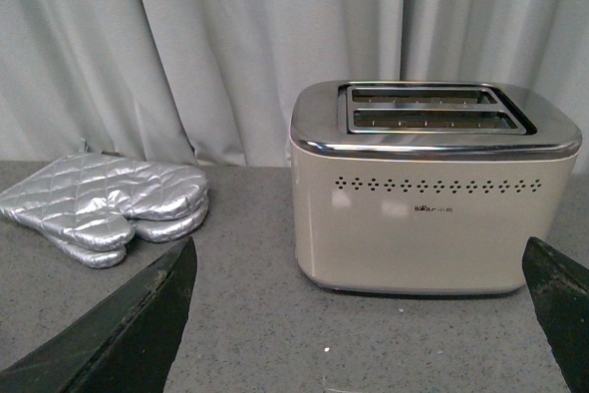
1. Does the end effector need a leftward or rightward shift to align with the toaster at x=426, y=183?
Hmm, right.
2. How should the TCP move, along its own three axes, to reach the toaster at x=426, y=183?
The gripper should go 7.8 centimeters to the right, 10.8 centimeters down and 19.3 centimeters forward.
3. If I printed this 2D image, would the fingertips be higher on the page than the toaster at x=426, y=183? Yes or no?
No.
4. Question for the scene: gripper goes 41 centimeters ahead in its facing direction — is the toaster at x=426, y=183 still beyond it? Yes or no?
no
